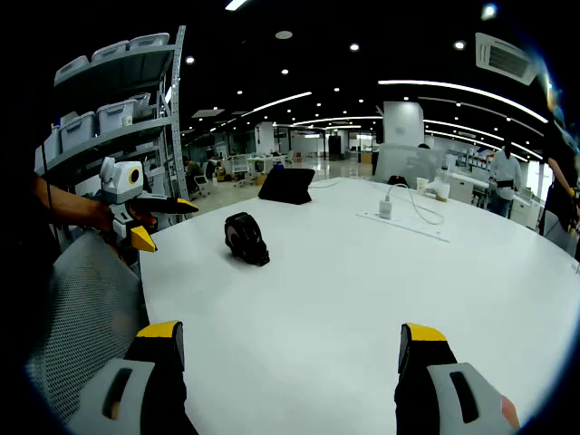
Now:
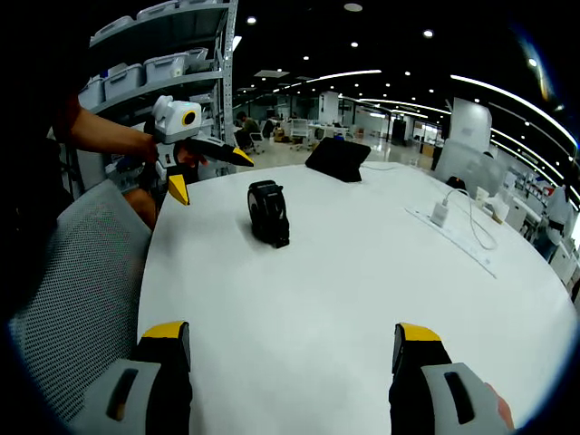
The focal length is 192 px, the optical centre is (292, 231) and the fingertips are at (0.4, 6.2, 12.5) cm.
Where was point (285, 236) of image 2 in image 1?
[265, 255]
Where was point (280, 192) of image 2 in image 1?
[253, 220]
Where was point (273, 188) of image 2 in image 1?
[247, 217]
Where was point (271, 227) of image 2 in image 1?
[252, 250]
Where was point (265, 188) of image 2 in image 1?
[241, 219]
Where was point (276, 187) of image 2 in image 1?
[249, 216]
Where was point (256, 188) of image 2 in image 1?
[233, 220]
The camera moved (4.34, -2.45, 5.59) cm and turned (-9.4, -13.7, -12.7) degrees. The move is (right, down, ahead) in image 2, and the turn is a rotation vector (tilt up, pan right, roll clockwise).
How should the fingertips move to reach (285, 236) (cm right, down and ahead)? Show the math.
In image 1: (265, 255)
Lens distortion: small
Corrected for the turn = (265, 255) rotated by (9.4, 13.7, 12.7) degrees = (310, 222)
Parallax in x = 310 − 285 = 25 px
Pixels from centre = 310 − 292 = 18 px
Depth = (focal length × move right − pixels from centre × move ahead) ÷ parallax = (192 × 4.34 − 18 × 5.59) ÷ 25 = (833.28 − 100.62) ÷ 25 = 732.66 ÷ 25 = 29.3 cm
Right of the camera = (x − centre x) × depth ÷ focal length = (285 − 292) × 29.3 ÷ 192 = -1.1 cm
Down from the camera = (y − centre y) × depth ÷ focal length = (236 − 231) × 29.3 ÷ 192 = 0.8 cm
From the fingertips = (right, down, depth) − fingertips = (-1.1, 0.8, 29.3) − (0.4, 6.2, 12.5) = (-1.5, -5.4, 16.8) cm
Between the fingers? no
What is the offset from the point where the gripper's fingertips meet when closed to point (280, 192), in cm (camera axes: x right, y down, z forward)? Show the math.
In image 1: (253, 220)
Lens distortion: small
Corrected for the turn = (253, 220) rotated by (9.4, 13.7, 12.7) degrees = (306, 185)
Parallax in x = 306 − 280 = 26 px
Pixels from centre = 306 − 292 = 14 px
Depth = (focal length × move right − pixels from centre × move ahead) ÷ parallax = (192 × 4.34 − 14 × 5.59) ÷ 26 = (833.28 − 78.26) ÷ 26 = 755.02 ÷ 26 = 29.0 cm
Right of the camera = (x − centre x) × depth ÷ focal length = (280 − 292) × 29.0 ÷ 192 = -1.8 cm
Down from the camera = (y − centre y) × depth ÷ focal length = (192 − 231) × 29.0 ÷ 192 = -5.9 cm
From the fingertips = (right, down, depth) − fingertips = (-1.8, -5.9, 29.0) − (0.4, 6.2, 12.5) = (-2.2, -12.1, 16.5) cm
Between the fingers? no
